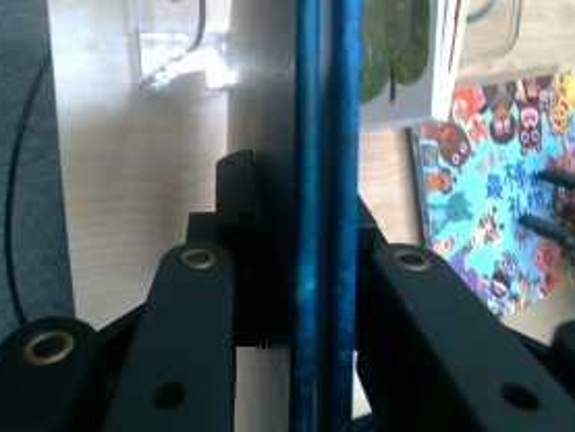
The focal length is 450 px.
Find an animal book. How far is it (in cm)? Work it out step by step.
Location: (509, 136)
Opposite edges: (493, 84), (515, 309)
Span in pixels = sqrt((515 - 493)^2 + (309 - 84)^2) = 226 px
Physical span: about 25.3 cm
Depth = focal length * physical span / span in pixels = 450 * 25.3 / 226 = 50.4 cm
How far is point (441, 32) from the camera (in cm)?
29.6
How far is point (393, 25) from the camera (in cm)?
31.5
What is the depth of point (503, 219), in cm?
49.4
